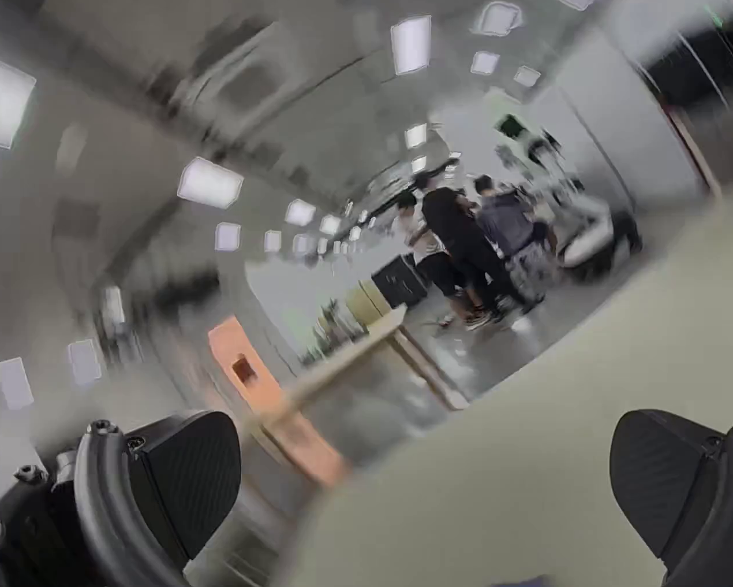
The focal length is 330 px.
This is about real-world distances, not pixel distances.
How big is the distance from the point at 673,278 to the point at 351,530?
4.154ft

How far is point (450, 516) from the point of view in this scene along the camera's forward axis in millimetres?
652

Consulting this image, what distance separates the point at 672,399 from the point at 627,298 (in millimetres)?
544

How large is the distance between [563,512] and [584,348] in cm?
55.4

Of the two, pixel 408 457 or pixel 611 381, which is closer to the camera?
pixel 611 381

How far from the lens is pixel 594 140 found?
8.577 ft

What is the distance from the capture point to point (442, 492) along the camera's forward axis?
761 mm

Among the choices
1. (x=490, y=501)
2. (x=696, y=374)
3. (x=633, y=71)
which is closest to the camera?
(x=696, y=374)

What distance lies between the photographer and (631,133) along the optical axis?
2066 mm

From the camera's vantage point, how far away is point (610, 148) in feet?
8.09

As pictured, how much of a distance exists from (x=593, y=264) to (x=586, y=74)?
1.87 metres

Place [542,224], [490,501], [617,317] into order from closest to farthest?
[490,501] < [617,317] < [542,224]

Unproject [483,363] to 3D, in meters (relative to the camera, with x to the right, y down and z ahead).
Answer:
(0.960, 0.604, 2.607)

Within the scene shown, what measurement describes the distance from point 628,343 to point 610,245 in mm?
1789

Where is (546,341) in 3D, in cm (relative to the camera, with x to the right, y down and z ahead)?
(123.3, 36.6, 203.6)

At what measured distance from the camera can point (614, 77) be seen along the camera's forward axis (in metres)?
1.81

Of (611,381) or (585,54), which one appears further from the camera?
(585,54)

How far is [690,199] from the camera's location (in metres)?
1.73

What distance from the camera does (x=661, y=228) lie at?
1830 millimetres

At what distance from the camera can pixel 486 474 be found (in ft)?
2.29

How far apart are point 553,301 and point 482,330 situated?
0.96 m

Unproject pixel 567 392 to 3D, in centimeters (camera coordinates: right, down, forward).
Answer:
(50.7, 27.4, 72.3)

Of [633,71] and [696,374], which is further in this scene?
[633,71]
